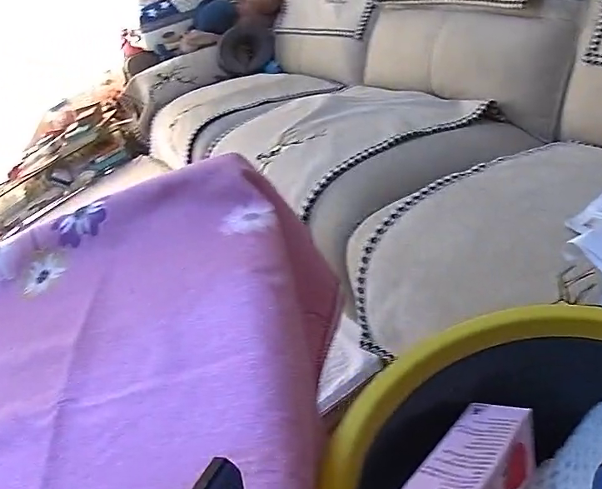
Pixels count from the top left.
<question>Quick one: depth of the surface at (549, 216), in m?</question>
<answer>Close to 0.676 m.</answer>
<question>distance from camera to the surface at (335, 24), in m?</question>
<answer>It's roughly 1.685 m from the lens.</answer>
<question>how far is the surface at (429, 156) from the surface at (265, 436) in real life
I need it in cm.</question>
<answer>I'd say 83.6 cm.</answer>
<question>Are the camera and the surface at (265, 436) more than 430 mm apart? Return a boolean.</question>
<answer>False</answer>
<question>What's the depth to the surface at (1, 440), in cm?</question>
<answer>Maybe 24.0 cm.</answer>
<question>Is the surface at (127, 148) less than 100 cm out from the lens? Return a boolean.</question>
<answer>False</answer>
